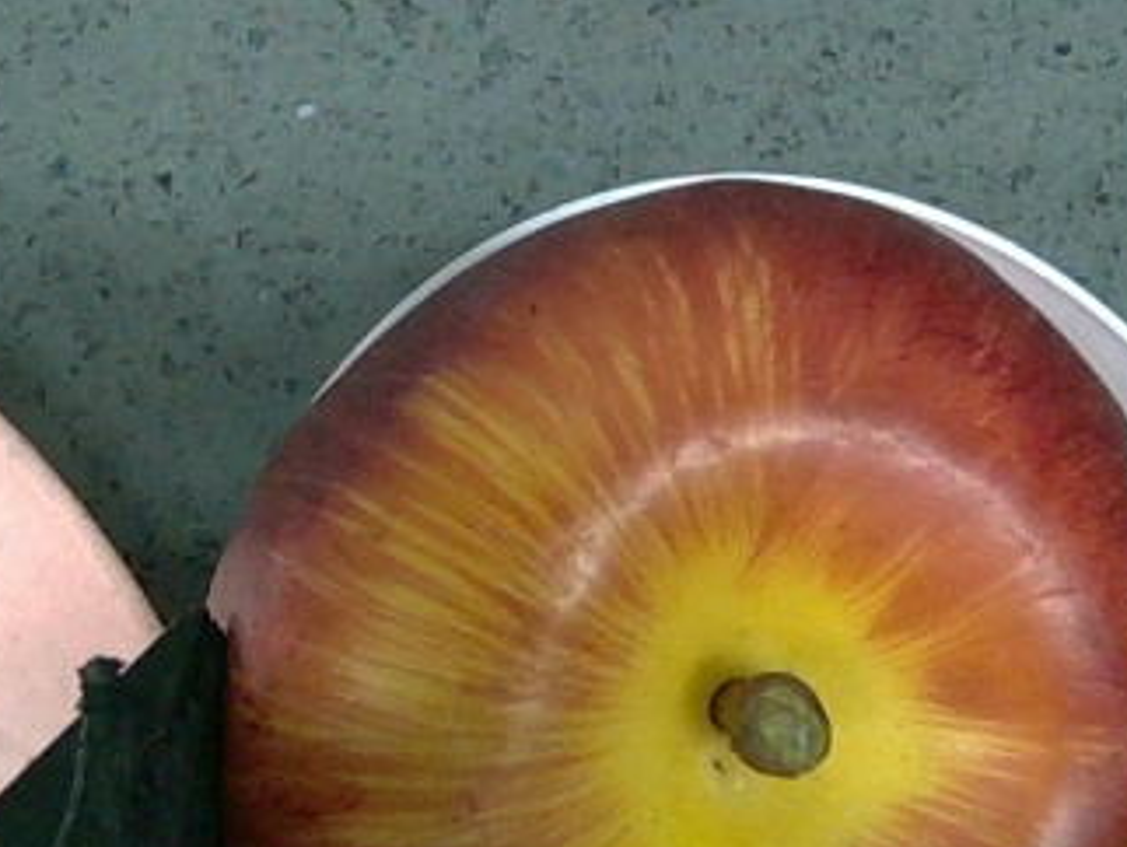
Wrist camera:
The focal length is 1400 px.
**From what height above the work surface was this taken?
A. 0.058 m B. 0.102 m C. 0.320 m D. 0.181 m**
D.

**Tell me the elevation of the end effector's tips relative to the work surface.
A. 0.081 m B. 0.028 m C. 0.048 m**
A.

